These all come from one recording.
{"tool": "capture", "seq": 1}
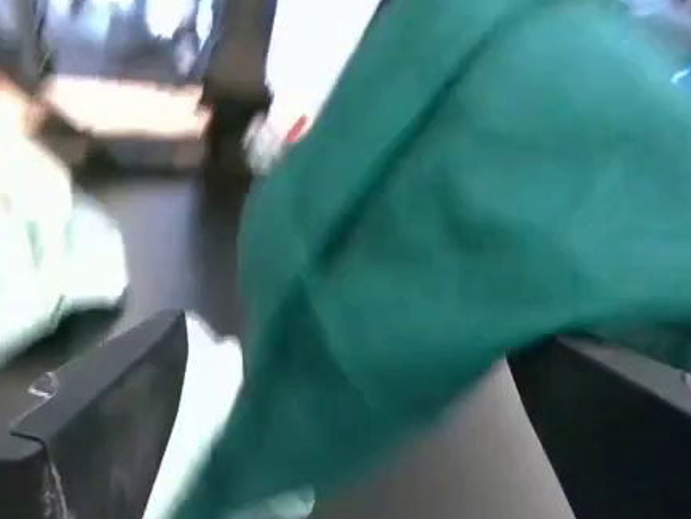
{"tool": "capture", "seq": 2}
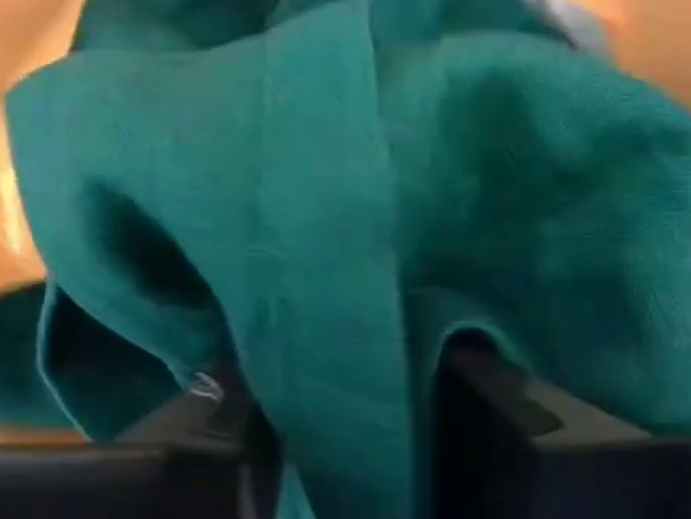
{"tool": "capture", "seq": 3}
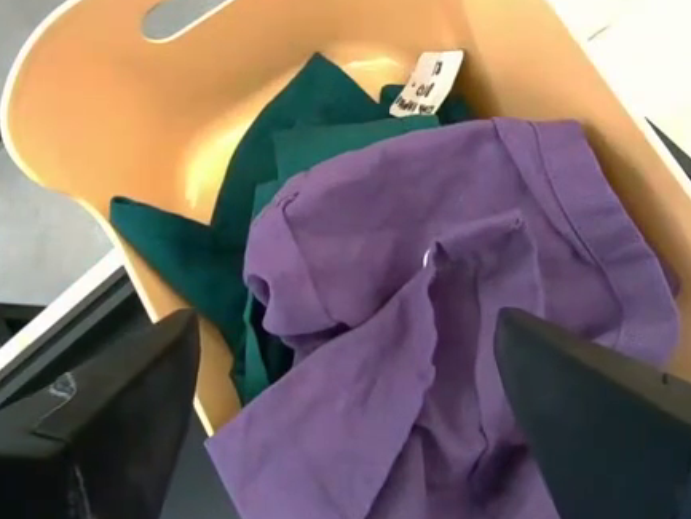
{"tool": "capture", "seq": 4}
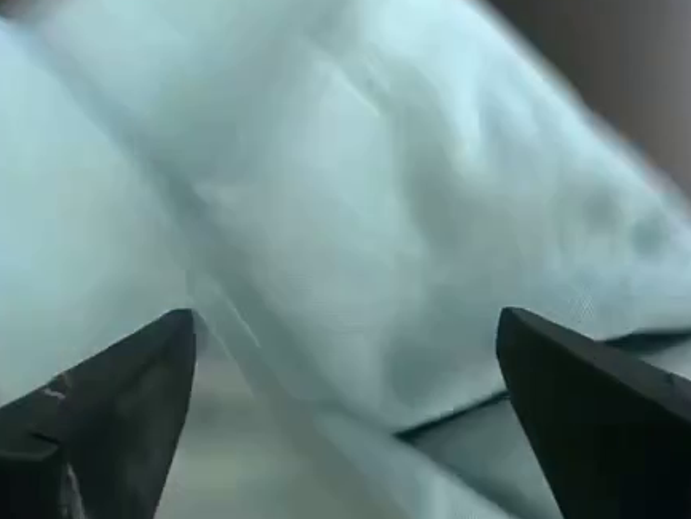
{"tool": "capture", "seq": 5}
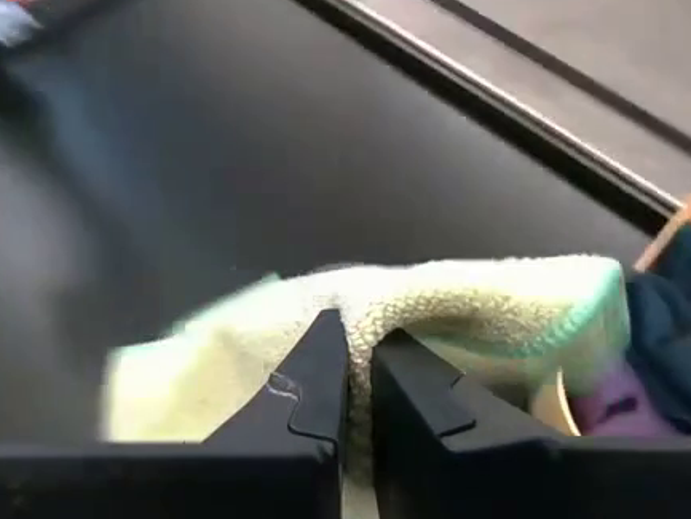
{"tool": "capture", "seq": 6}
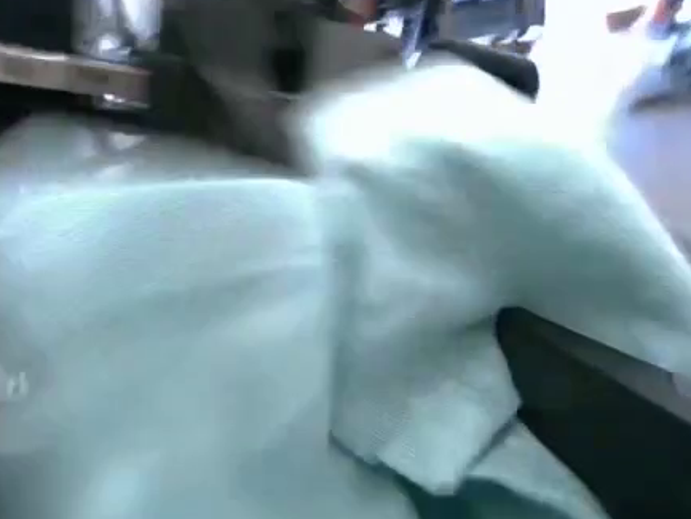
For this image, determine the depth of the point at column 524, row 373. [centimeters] 9.7 cm.
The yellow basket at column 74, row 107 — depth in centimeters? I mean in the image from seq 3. 20.7 cm.
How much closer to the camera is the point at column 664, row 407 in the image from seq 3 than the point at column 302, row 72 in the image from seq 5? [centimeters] 54.0 cm.
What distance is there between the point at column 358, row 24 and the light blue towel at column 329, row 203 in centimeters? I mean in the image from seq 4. 5.4 cm.
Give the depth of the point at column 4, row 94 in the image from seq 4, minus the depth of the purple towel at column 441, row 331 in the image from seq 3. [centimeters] -3.8 cm.
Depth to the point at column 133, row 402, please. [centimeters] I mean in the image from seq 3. 7.1 cm.
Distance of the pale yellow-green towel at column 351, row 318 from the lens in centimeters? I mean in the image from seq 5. 9.7 cm.
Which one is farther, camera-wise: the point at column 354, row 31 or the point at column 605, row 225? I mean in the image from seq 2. The point at column 605, row 225.
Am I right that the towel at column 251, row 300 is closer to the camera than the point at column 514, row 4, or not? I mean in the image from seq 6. Yes.
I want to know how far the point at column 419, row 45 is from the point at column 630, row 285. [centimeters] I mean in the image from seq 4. 9.7 cm.
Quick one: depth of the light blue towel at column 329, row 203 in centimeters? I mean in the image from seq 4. 14.8 cm.
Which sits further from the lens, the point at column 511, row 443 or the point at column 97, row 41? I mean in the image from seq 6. The point at column 97, row 41.
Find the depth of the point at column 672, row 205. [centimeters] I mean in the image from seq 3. 16.7 cm.
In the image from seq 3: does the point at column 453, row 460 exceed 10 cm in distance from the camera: Yes.
